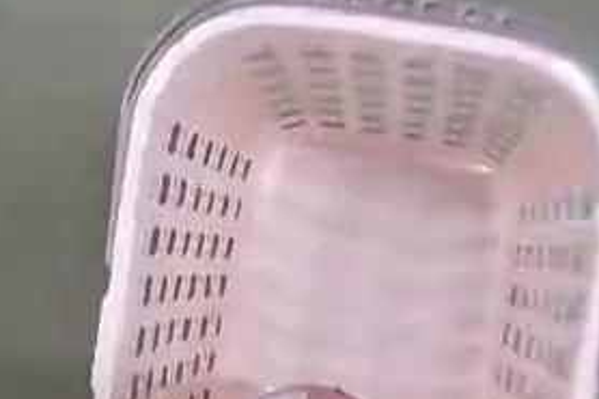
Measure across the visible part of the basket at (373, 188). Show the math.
Actual size ≈ 19.2 cm
Edges: (101, 309), (597, 370)
Size in the image = √((597 - 101)² + (370 - 309)²) = 500 px
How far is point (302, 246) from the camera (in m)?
0.48
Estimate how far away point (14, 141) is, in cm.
49.4
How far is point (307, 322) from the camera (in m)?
0.48
